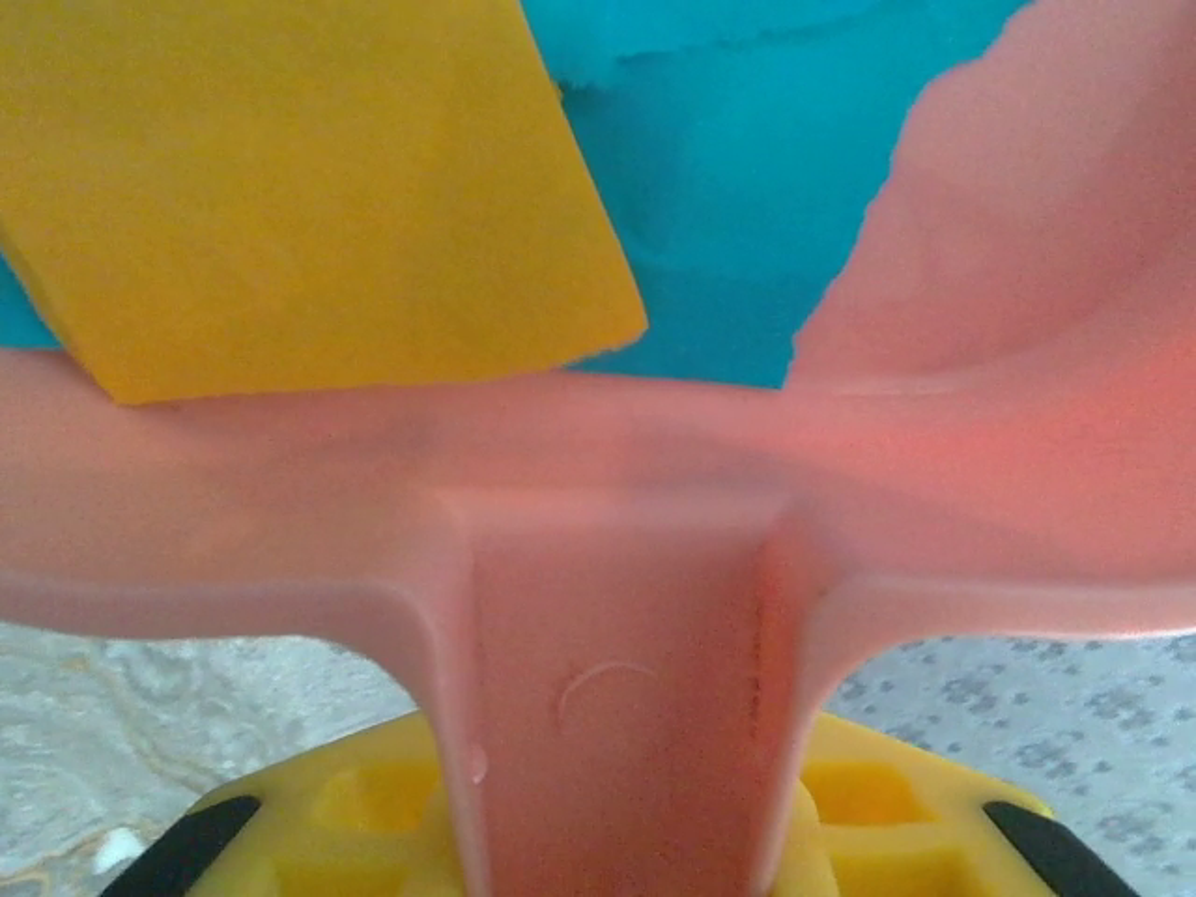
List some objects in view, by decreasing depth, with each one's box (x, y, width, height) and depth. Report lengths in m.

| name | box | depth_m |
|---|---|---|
| blue paper piece | [564, 0, 462, 387] | 0.069 |
| yellow paper piece | [0, 0, 645, 404] | 0.066 |

